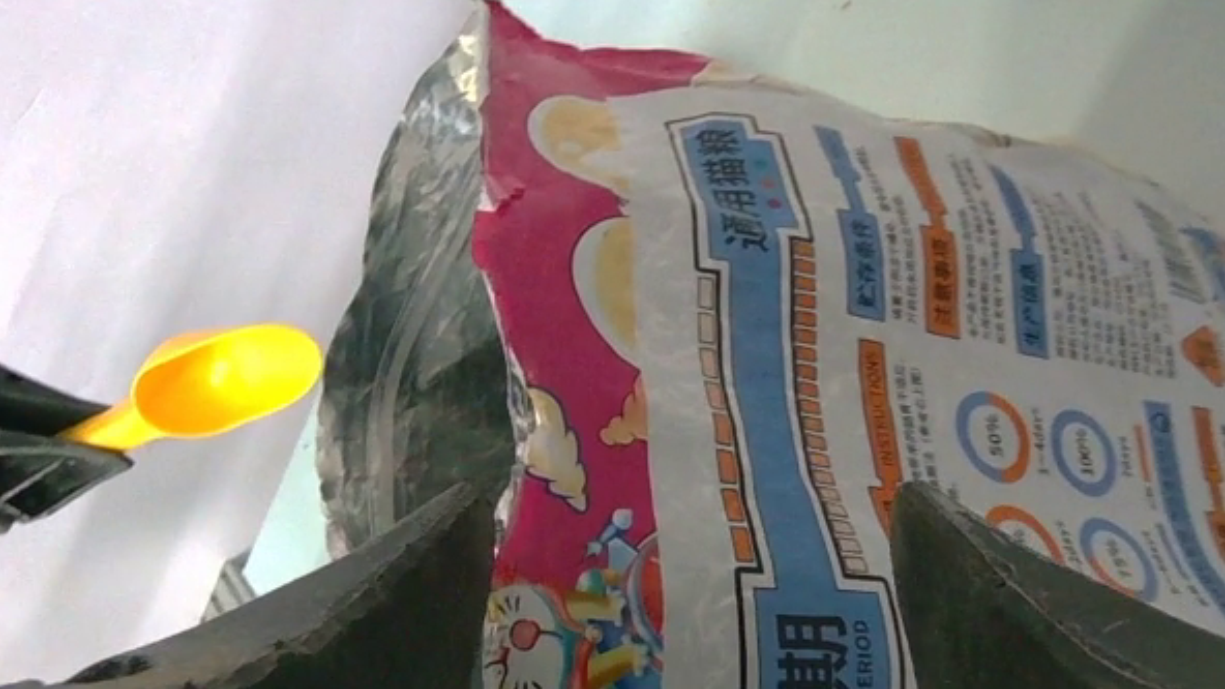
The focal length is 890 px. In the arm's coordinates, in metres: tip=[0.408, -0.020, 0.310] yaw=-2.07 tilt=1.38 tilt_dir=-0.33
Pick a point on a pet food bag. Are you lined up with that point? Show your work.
Pet food bag: pixel (837, 303)
Going straight down, the gripper lands at: (834, 545)
Offset right in the picture ~ -0.004 m
Offset up in the picture ~ 0.063 m
Picture right, in the arm's axes = (cos(yaw), sin(yaw)) = (cos(-2.07), sin(-2.07)) = (-0.479, -0.878)
Picture up, in the arm's axes = (-sin(yaw), cos(yaw)) = (0.878, -0.479)
Move = offset right * picture right + offset up * picture up = -0.004 * (-0.479, -0.878) + 0.063 * (0.878, -0.479) = (0.057, -0.027) m
New position = tip + move = (0.408, -0.020) + (0.057, -0.027) = (0.465, -0.047) m
Distance to move = sqrt(0.057**2 + (-0.027)**2) = 0.063 m
Lined up (within 0.02 m)? 0.063 >= 0.02, so no
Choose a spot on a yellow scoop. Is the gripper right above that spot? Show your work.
Yellow scoop: pixel (220, 377)
Going straight down, the gripper lands at: (834, 545)
Offset right in the picture ~ -0.400 m
Offset up in the picture ~ 0.168 m
Picture right, in the arm's axes = (cos(yaw), sin(yaw)) = (cos(-2.07), sin(-2.07)) = (-0.479, -0.878)
Picture up, in the arm's axes = (-sin(yaw), cos(yaw)) = (0.878, -0.479)
Move = offset right * picture right + offset up * picture up = -0.400 * (-0.479, -0.878) + 0.168 * (0.878, -0.479) = (0.339, 0.271) m
New position = tip + move = (0.408, -0.020) + (0.339, 0.271) = (0.747, 0.251) m
Distance to move = sqrt(0.339**2 + 0.271**2) = 0.434 m
Lined up (within 0.02 m)? 0.434 >= 0.02, so no
